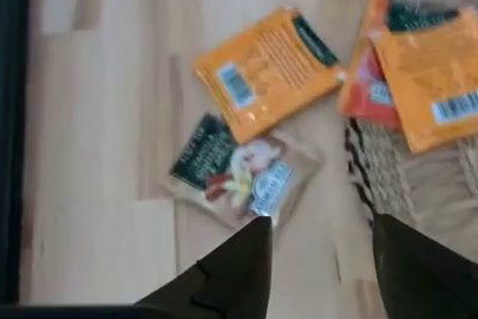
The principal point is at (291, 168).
The peach-printed orange tea sachet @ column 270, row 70's position minus the fingertip position, in camera axes x right, y down, z forward, units of m: what is it?
=> (-0.022, -0.077, 0.118)
